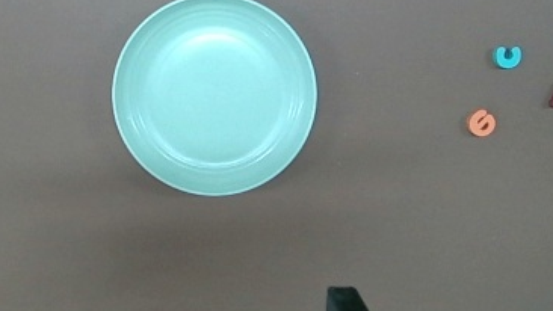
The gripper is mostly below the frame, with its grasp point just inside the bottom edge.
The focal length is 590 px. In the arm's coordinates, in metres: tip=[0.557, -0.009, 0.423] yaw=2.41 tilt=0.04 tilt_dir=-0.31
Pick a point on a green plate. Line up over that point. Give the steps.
Green plate: at (215, 94)
Going straight down, the gripper lands at: (199, 97)
Offset right in the picture: about 0.016 m
Offset up in the picture: about 0.002 m
Picture right, in the arm's axes = (cos(yaw), sin(yaw)) = (cos(2.41), sin(2.41)) = (-0.744, 0.668)
Picture up, in the arm's axes = (-sin(yaw), cos(yaw)) = (-0.668, -0.744)
Move = offset right * picture right + offset up * picture up = 0.016 * (-0.744, 0.668) + 0.002 * (-0.668, -0.744) = (-0.013, 0.009) m
Target = tip + move = (0.557, -0.009) + (-0.013, 0.009) = (0.544, 0.000) m
Length of the move = sqrt((-0.013)^2 + 0.009^2) = 0.016 m
Lined up to begin with (within 0.02 m)? 0.016 < 0.02, so yes
